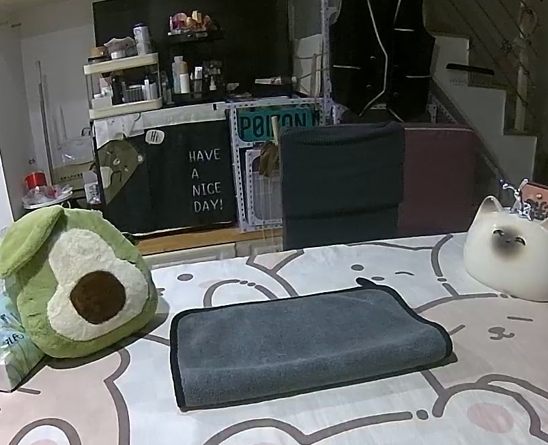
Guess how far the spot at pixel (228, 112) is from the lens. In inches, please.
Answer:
88.9 in from the camera.
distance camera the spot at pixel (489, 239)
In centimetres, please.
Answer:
69.1 cm.
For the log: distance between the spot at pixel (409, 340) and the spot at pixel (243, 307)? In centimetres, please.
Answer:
Somewhere around 22.3 cm.
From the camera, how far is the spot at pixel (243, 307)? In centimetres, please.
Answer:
About 65.1 cm from the camera.
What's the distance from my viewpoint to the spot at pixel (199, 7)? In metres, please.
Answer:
2.413 m or so.
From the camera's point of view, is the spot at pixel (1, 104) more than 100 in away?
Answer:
No
